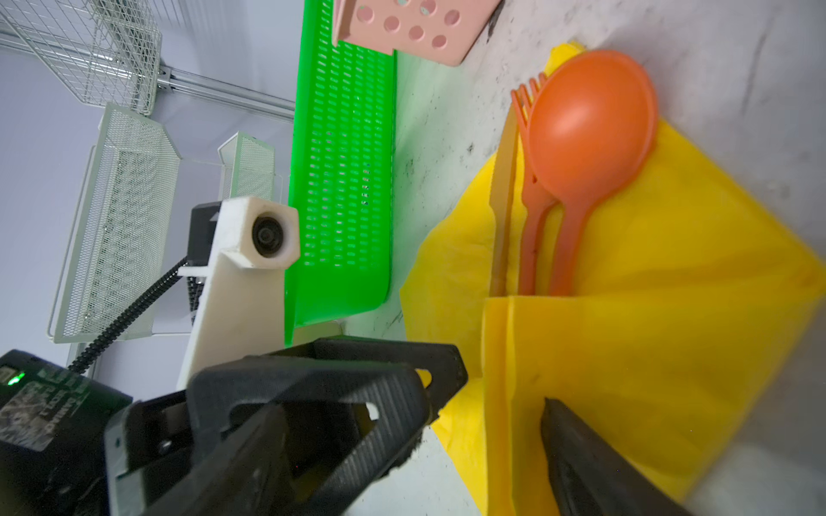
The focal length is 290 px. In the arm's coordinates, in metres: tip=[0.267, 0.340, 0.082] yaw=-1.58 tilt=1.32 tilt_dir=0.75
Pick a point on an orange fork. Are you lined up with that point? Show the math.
Orange fork: at (534, 191)
Going straight down, the gripper lands at: (540, 402)
Error right in the picture ≈ 0.013 m, ignoring height (the point only appears left of the landing spot because of the viewpoint)
Error up in the picture ≈ 0.080 m
Picture right, in the arm's axes = (cos(yaw), sin(yaw)) = (cos(-1.58), sin(-1.58)) = (-0.009, -1.000)
Picture up, in the arm's axes = (-sin(yaw), cos(yaw)) = (1.000, -0.009)
Move = error right × picture right + error up × picture up = 0.013 × (-0.009, -1.000) + 0.080 × (1.000, -0.009) = (0.080, -0.014) m
Goal = tip + move = (0.267, 0.340) + (0.080, -0.014) = (0.347, 0.326) m
Length of the move = √(0.080² + (-0.014)²) = 0.081 m
Lined up (within 0.02 m)? 0.081 ≥ 0.02, so no
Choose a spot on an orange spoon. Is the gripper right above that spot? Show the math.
Orange spoon: at (590, 126)
Going straight down, the gripper lands at: (540, 402)
Error right in the picture ≈ 0.047 m
Error up in the picture ≈ 0.084 m
Picture right, in the arm's axes = (cos(yaw), sin(yaw)) = (cos(-1.58), sin(-1.58)) = (-0.009, -1.000)
Picture up, in the arm's axes = (-sin(yaw), cos(yaw)) = (1.000, -0.009)
Move = error right × picture right + error up × picture up = 0.047 × (-0.009, -1.000) + 0.084 × (1.000, -0.009) = (0.084, -0.048) m
Goal = tip + move = (0.267, 0.340) + (0.084, -0.048) = (0.351, 0.292) m
Length of the move = √(0.084² + (-0.048)²) = 0.097 m
Lined up (within 0.02 m)? 0.097 ≥ 0.02, so no
